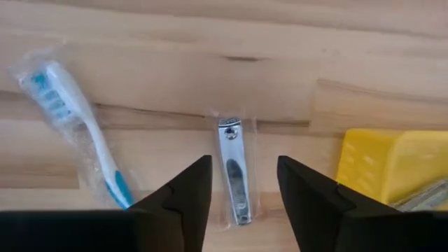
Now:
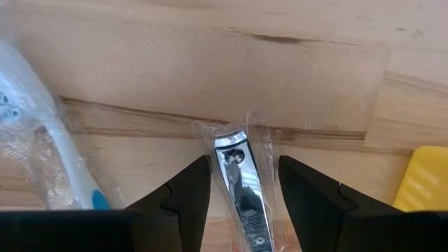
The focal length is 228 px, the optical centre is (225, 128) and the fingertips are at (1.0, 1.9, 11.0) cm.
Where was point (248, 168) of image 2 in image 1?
[239, 145]
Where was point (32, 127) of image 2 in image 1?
[77, 123]
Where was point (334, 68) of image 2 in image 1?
[282, 77]
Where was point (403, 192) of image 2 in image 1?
[343, 166]
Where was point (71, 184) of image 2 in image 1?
[101, 165]
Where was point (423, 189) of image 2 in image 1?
[357, 163]
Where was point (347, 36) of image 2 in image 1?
[289, 56]
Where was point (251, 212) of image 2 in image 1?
[237, 180]
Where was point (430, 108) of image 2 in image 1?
[351, 102]
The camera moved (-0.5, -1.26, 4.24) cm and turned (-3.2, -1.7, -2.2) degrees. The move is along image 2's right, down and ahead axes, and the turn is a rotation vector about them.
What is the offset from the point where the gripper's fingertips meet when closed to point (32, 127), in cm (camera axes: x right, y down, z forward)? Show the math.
Same point in image 1: (77, 123)
Lens distortion: small
Corrected for the turn = (77, 123) rotated by (3.2, 1.7, 2.2) degrees = (86, 105)
Shift in x = 86 - 32 = 54 px
Pixels from centre = 86 - 225 = -139 px
Depth = (focal length · move right - pixels from centre · move ahead) / shift = (228 · (-0.5) - (-139) · 4.24) / 54 = (-114 - (-589.36)) / 54 = 475.36 / 54 = 8.8 cm
Right of the camera ≈ -7.6 cm
Down from the camera ≈ -0.1 cm
Offset = (right, down, depth) - fingertips = (-7.6, -0.1, 8.8) - (1.0, 1.9, 11.0) = (-8.6, -2.0, -2.2) cm
Between the fingers? no
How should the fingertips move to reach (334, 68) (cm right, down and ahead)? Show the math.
Same point in image 1: (282, 77)
Lens distortion: small
Corrected for the turn = (282, 77) rotated by (3.2, 1.7, 2.2) degrees = (292, 65)
Shift in x = 292 - 334 = -42 px
Pixels from centre = 292 - 225 = 67 px
Depth = (focal length · move right - pixels from centre · move ahead) / shift = (228 · (-0.5) - 67 · 4.24) / (-42) = (-114 - 284.08) / (-42) = -398.08 / (-42) = 9.5 cm
Right of the camera = (x - centre x) · depth / focal length = (334 - 225) · 9.5 / 228 = 4.5 cm
Down from the camera = (y - centre y) · depth / focal length = (68 - 128) · 9.5 / 228 = -2.5 cm
Offset = (right, down, depth) - fingertips = (4.5, -2.5, 9.5) - (1.0, 1.9, 11.0) = (3.5, -4.4, -1.5) cm
Between the fingers? no
